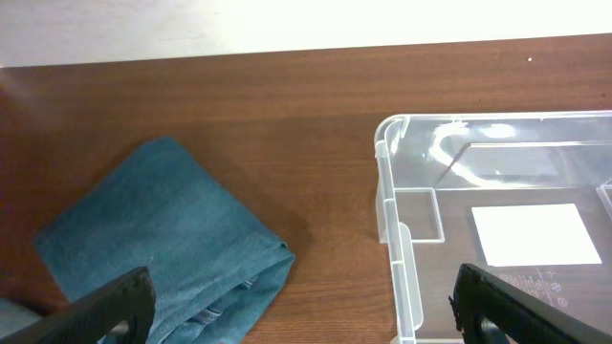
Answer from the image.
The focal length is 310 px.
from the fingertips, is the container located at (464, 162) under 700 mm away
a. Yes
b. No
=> a
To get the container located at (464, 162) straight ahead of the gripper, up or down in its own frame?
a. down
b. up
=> a
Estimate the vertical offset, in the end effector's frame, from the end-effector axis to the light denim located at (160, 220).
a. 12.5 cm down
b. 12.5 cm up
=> a
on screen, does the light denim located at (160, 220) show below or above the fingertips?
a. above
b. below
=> a
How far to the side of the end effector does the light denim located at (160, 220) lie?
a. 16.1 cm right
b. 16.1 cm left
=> b
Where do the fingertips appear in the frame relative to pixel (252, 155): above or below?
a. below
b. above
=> a
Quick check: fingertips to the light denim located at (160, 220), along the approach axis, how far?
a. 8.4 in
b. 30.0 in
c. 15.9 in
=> a
